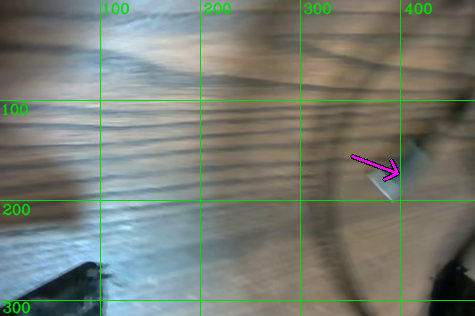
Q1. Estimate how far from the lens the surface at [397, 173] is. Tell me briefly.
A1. About 17.9 centimeters.

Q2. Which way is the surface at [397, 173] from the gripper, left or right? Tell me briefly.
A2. Should be right.

